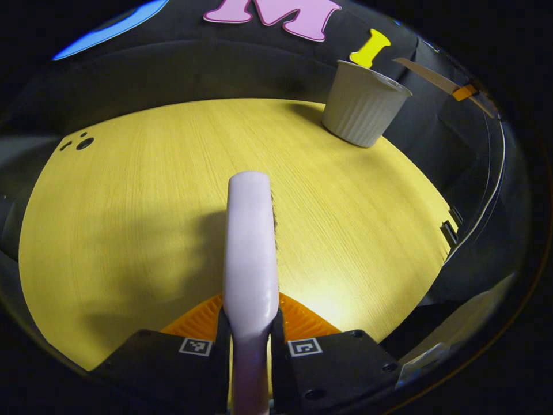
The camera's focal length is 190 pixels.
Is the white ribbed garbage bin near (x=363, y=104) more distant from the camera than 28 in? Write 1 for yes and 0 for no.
0

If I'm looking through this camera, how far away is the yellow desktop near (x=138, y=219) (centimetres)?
18.7

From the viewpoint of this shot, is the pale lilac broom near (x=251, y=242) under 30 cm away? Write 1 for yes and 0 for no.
1

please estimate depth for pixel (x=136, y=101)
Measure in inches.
12.4

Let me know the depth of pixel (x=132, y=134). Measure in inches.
11.2

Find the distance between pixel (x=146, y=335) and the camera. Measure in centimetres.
5.1

